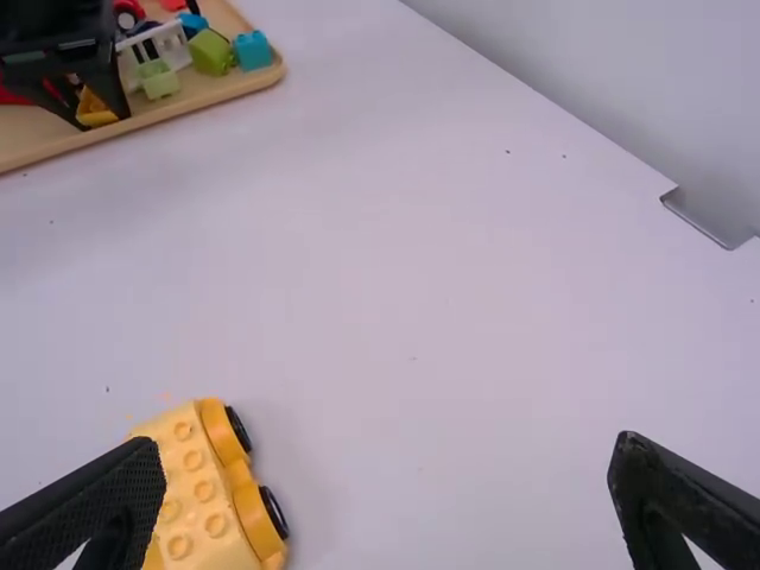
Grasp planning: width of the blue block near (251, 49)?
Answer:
It measures about 0.036 m.
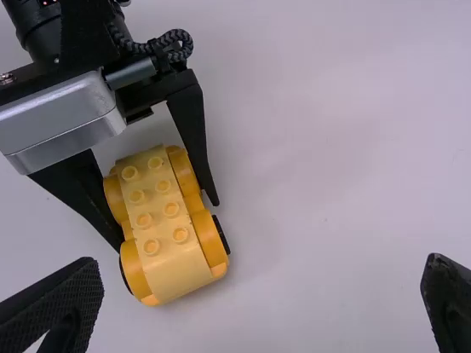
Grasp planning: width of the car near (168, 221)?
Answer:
It measures about 0.049 m.
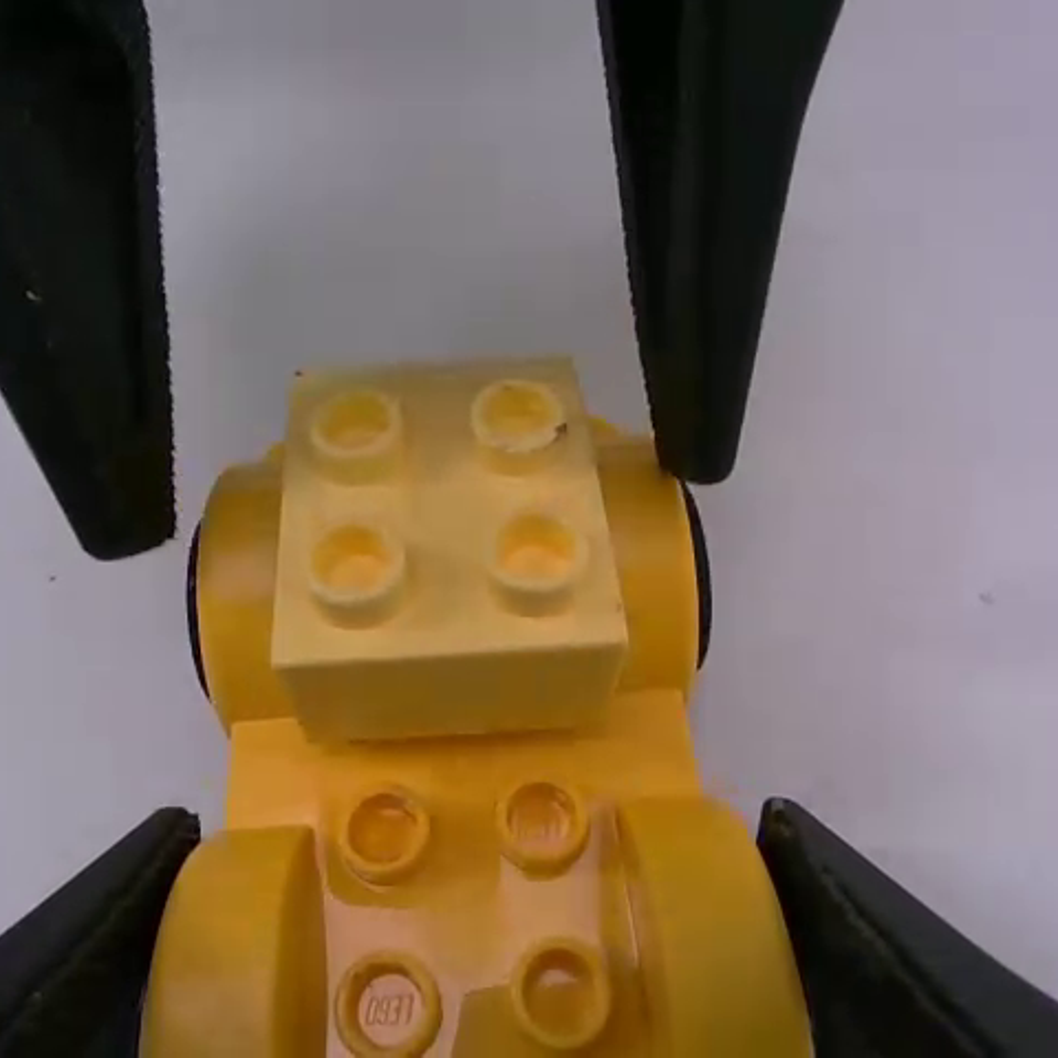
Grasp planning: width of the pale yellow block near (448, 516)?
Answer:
It measures about 0.032 m.
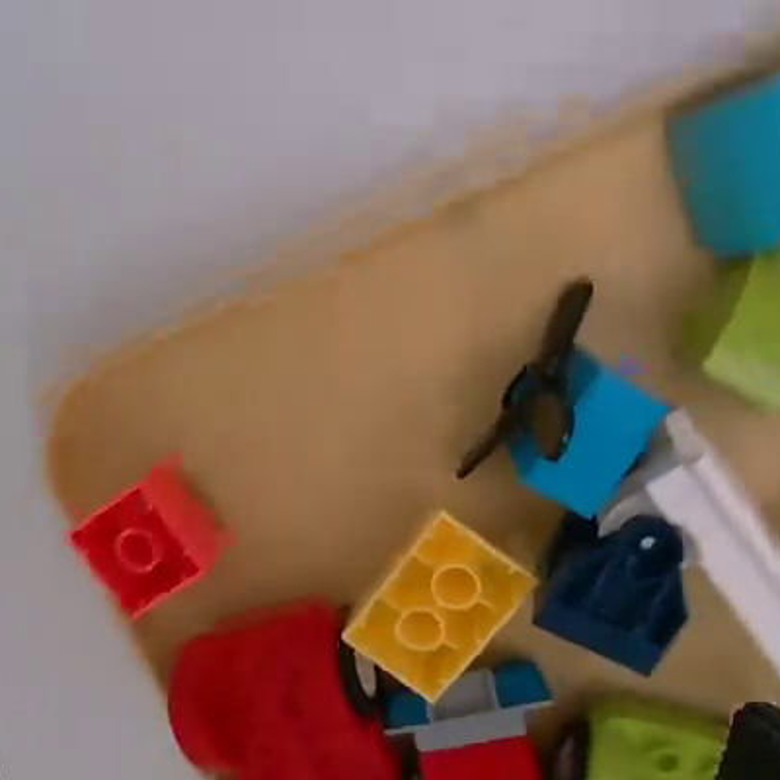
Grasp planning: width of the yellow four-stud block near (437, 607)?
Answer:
It measures about 0.034 m.
